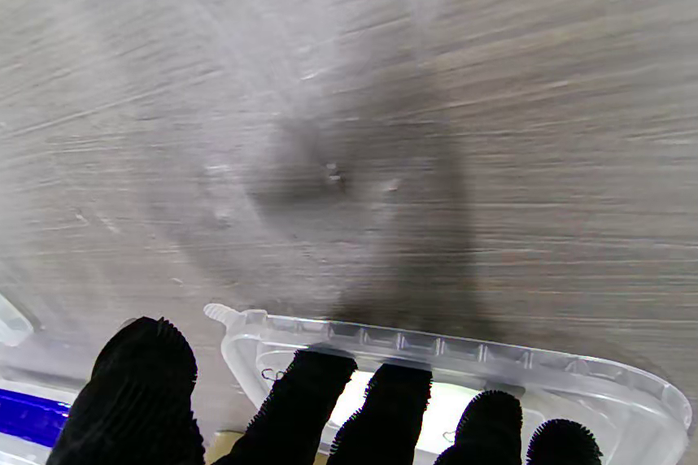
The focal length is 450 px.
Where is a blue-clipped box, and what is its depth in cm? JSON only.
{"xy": [6, 423], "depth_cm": 34.1}
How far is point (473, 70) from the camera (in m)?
0.087
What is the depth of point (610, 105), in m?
0.083
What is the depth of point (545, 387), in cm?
13.2
